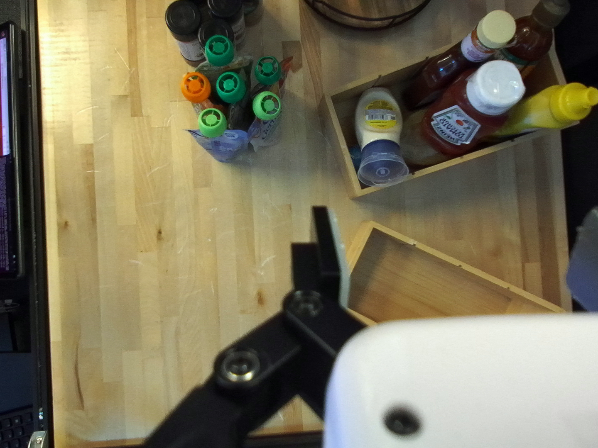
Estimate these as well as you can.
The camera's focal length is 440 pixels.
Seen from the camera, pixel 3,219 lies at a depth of 60.2 centimeters.
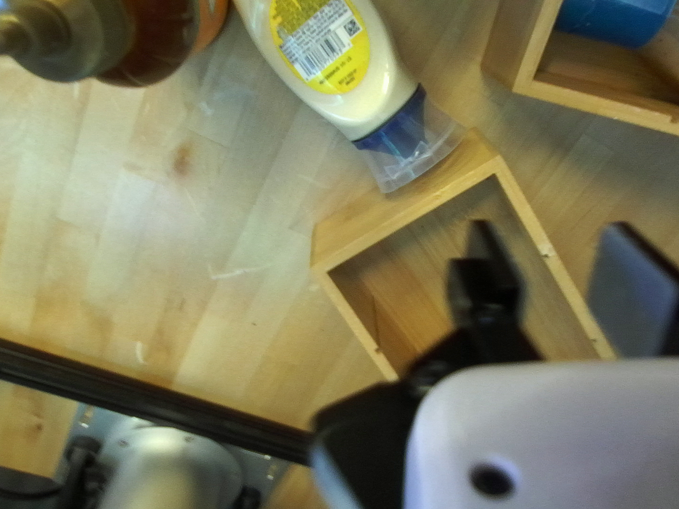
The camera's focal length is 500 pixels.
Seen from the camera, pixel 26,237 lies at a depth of 34.4 centimeters.
